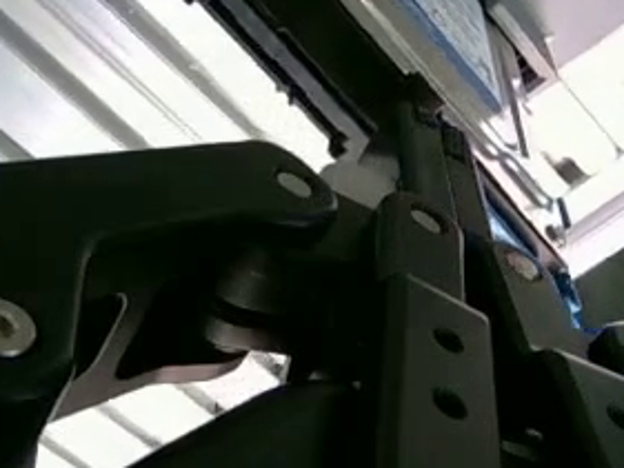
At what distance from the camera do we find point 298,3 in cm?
15.5

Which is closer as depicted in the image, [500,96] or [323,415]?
[323,415]

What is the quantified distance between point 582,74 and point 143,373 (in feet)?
0.830

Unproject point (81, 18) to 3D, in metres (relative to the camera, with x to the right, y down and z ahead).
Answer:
(-0.084, -0.078, 0.322)

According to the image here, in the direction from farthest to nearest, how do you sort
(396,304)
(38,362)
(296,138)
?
(296,138) → (396,304) → (38,362)

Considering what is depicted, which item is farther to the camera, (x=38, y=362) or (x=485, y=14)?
(x=485, y=14)

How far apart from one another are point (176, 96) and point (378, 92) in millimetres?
186

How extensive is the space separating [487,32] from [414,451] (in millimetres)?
189

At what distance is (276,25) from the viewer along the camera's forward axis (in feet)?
0.514

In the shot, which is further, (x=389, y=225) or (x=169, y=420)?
(x=169, y=420)

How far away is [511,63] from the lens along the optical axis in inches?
9.76

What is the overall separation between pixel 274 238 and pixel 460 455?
40 millimetres

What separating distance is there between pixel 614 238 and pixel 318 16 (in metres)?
0.235

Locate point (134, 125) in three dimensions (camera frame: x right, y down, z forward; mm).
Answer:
(-69, -42, 344)

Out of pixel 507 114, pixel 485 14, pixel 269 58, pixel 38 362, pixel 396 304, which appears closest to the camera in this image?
pixel 38 362

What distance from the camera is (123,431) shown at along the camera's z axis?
43.5 centimetres

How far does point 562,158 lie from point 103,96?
0.587 ft

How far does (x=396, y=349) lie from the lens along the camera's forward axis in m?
0.088

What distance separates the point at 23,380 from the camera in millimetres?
73

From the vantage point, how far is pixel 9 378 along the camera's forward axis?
72 millimetres

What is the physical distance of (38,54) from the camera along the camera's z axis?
0.331 meters

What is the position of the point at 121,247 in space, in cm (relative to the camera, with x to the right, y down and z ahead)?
(-2.0, 0.1, 9.3)

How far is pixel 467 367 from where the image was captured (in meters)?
0.090
